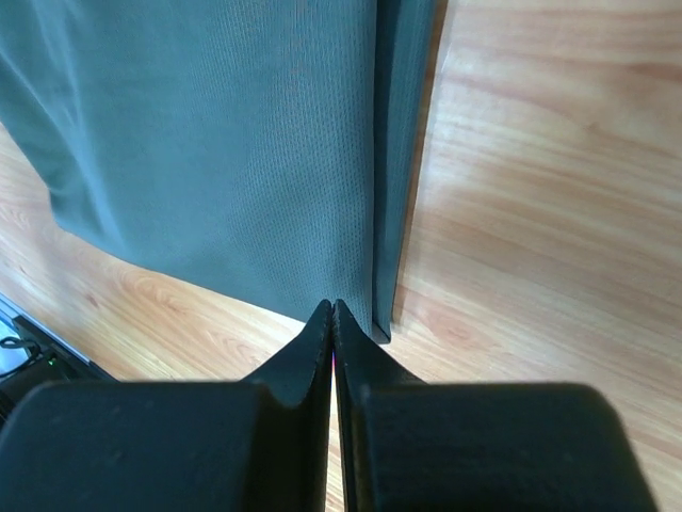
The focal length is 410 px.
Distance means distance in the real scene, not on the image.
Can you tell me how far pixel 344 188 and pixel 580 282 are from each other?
0.084 metres

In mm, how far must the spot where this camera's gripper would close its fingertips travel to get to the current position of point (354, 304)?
26

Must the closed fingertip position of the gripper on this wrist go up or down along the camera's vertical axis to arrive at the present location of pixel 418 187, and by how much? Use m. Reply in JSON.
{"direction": "up", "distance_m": 0.044}

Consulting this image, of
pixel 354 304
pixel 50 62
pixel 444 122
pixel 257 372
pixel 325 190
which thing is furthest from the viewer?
pixel 50 62

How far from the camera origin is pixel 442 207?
0.144 m

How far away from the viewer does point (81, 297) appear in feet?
1.224

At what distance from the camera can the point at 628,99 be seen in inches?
4.06

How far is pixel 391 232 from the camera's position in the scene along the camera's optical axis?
0.156m

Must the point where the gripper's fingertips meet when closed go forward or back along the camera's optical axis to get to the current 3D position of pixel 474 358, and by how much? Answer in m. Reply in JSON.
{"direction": "forward", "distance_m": 0.019}

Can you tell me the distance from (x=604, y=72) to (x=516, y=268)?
63 mm

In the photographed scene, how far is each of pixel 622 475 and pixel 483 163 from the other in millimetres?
112

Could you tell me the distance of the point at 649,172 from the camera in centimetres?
10.8

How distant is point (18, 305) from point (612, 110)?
0.619m

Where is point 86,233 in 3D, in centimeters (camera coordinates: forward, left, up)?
(27.9, 17.0, 1.4)

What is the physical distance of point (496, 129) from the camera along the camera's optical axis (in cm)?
12.3

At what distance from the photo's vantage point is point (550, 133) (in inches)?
4.57

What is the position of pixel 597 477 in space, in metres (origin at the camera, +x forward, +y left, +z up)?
(0.030, -0.019, -0.016)

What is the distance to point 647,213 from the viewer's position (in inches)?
4.42

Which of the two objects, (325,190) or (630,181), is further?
(325,190)

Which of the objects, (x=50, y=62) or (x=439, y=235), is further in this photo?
(x=50, y=62)

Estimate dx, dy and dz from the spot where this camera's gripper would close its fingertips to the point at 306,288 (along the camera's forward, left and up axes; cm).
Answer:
(3.5, 1.2, 0.5)

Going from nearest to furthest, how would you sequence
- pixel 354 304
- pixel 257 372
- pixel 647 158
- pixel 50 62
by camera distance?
pixel 257 372 → pixel 647 158 → pixel 354 304 → pixel 50 62

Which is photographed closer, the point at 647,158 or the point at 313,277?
the point at 647,158

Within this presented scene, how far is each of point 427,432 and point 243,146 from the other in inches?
6.01

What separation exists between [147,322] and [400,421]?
33.1 cm

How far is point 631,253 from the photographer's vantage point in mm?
119

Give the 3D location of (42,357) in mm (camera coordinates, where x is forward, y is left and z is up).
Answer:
(473, 342, -120)
